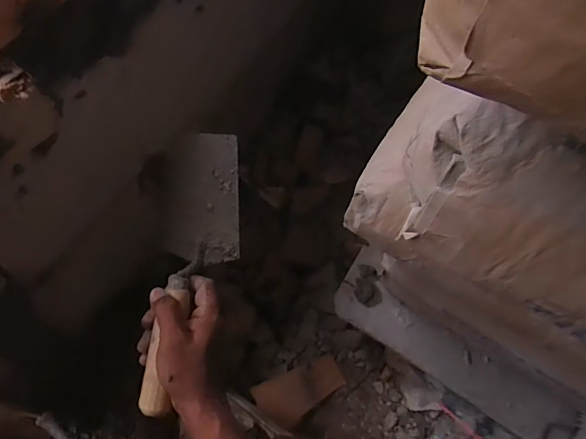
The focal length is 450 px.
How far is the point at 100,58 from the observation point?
0.499 meters

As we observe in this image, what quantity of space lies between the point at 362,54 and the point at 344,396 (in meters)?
0.617

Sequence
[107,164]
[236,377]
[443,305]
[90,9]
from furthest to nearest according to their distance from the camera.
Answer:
[236,377]
[107,164]
[443,305]
[90,9]

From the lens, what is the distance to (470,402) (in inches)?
25.33

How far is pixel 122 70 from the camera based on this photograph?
537 millimetres

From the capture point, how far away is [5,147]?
0.403 m

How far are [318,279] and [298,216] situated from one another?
0.129 meters

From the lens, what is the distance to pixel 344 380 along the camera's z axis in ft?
2.328

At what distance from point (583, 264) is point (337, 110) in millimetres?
700

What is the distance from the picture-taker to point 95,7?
17.52 inches

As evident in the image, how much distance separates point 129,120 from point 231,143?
0.655 feet

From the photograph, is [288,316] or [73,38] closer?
[73,38]

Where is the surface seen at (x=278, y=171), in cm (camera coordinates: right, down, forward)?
(-2.9, -9.2, 87.4)

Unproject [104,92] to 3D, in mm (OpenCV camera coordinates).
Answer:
(-221, -149, 530)

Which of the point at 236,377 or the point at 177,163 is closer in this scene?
the point at 177,163

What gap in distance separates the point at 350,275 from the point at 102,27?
44.7cm

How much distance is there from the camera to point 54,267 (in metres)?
0.597

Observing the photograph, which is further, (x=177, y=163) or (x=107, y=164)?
(x=107, y=164)

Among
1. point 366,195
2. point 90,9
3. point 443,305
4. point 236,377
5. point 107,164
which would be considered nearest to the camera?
point 366,195

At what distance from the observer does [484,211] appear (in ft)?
0.743

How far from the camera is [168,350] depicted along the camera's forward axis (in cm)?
42.9

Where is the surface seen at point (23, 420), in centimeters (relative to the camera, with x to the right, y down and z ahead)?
(-31.9, 23.8, 53.5)

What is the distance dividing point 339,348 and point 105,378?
14.84 inches
